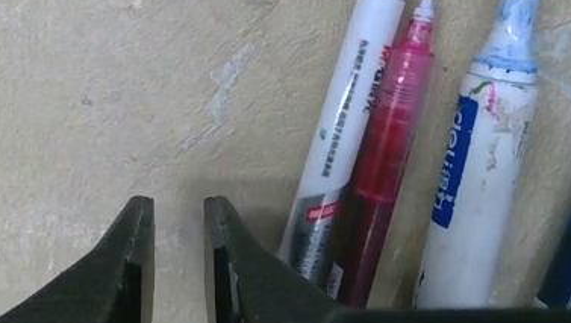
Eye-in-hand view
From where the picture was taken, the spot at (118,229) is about 12 cm away.
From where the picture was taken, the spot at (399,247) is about 16 cm away.
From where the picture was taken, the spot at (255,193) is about 16 cm away.
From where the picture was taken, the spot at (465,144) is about 14 cm away.
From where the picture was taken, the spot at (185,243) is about 16 cm away.
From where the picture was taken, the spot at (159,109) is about 16 cm away.
